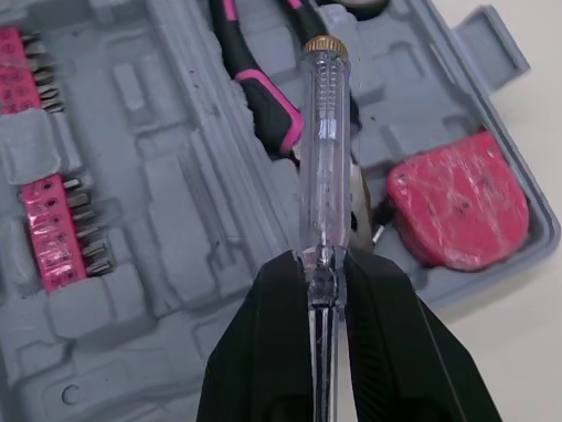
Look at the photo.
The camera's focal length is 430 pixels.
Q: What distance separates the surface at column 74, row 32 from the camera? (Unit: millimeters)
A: 212 mm
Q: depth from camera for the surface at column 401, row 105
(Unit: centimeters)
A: 21.5 cm
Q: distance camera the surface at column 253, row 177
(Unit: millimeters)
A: 183 mm
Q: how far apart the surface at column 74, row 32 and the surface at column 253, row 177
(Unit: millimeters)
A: 119 mm
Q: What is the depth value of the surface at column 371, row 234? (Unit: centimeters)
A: 18.2 cm
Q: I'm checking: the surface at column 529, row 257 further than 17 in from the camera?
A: No
